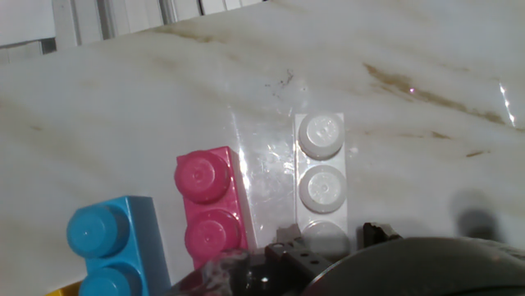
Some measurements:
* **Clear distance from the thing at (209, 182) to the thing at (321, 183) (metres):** 0.03
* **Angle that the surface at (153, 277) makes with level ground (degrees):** 90
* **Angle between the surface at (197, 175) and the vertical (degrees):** 87
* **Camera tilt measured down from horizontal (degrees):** 81
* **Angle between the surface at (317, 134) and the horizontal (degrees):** 4
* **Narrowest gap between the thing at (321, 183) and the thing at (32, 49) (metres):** 0.19
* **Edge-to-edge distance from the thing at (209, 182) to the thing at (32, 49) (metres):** 0.14
